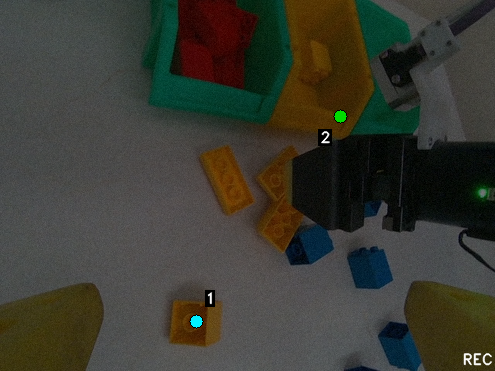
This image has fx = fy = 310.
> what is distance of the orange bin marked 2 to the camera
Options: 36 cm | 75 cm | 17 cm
36 cm
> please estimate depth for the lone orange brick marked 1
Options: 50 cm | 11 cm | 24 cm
24 cm
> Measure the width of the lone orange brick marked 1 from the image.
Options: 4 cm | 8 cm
4 cm
